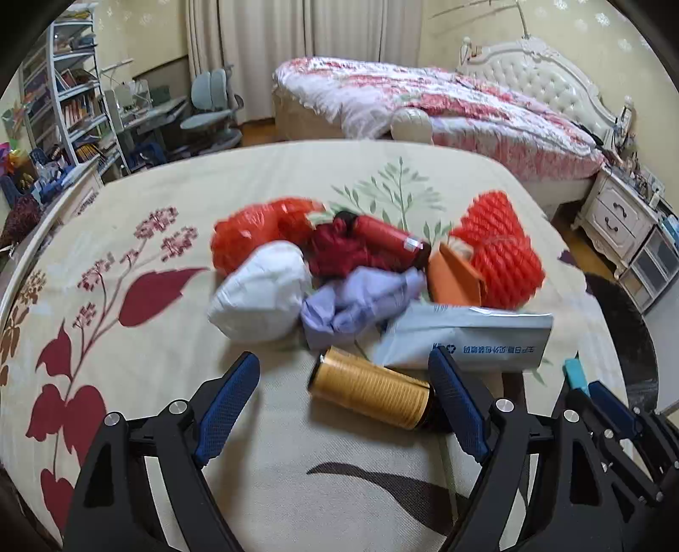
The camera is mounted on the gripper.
**How far is point [369, 409] from where the picture was taken in centimeters? Round it. Reply in plain English.**
Point [369, 409] is at a depth of 10 cm.

**From where the camera sits, does point [276, 475] lie nearer than point [306, 247]? Reply YES or NO.**
YES

**So how far away from us is point [416, 406] in this picture in centimeters? Round it. Reply in plain English.**
By my estimate, point [416, 406] is 10 cm from the camera.

**How far is point [306, 247] located from point [369, 409] in centimeters? Round it. Reply in plain English.**
distance from point [306, 247] to point [369, 409] is roughly 11 cm

**Find the depth of point [128, 259]. Measure in centimeters. Round it. Reply in plain English.**
By my estimate, point [128, 259] is 19 cm from the camera.

